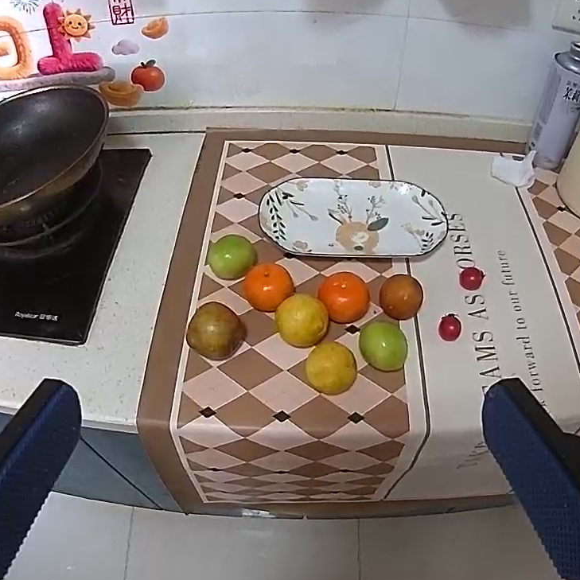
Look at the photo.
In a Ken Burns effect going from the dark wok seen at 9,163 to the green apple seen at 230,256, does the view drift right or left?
right

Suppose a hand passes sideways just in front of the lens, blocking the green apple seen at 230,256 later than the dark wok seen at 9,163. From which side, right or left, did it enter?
left

